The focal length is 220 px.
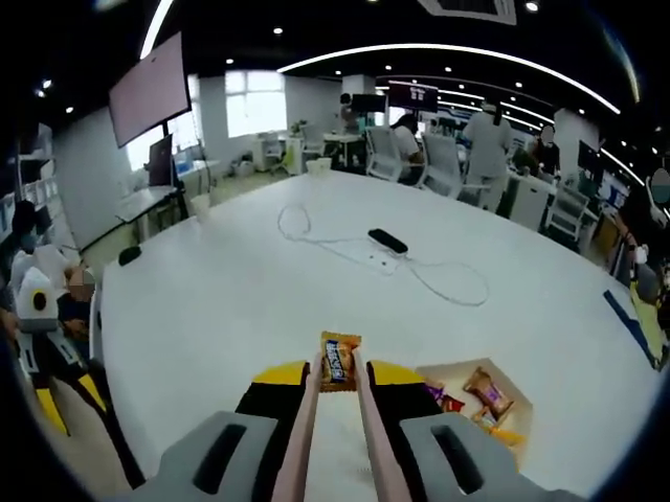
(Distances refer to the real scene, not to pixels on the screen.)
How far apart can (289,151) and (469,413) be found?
4.328m

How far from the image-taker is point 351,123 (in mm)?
3748

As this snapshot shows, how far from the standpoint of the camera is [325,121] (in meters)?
5.237

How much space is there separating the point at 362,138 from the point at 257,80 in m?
2.996

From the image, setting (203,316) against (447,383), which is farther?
(203,316)

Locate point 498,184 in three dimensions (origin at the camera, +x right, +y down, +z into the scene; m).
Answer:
(1.564, -0.734, 1.667)

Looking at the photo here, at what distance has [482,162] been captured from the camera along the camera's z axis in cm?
157.0

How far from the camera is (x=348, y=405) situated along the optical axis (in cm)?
23.0

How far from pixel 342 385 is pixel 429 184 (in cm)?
191.9

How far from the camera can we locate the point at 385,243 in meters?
0.507

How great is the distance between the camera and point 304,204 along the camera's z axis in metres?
0.739

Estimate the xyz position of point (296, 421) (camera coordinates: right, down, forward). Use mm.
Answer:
(-13, 51, 55)

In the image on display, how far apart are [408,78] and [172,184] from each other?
249.20 inches

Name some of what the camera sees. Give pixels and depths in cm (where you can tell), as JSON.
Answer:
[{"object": "white table", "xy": [230, 294], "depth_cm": 38.9}, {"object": "black remote", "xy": [386, 241], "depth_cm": 51.2}, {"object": "orange snack packet", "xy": [337, 358], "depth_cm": 12.5}, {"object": "tan container", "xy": [510, 395]}, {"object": "white cable", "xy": [448, 296]}]

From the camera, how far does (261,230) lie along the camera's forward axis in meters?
0.596

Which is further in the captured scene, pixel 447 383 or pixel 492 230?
pixel 492 230

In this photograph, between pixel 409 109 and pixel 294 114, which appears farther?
pixel 294 114

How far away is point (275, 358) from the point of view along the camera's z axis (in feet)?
0.935
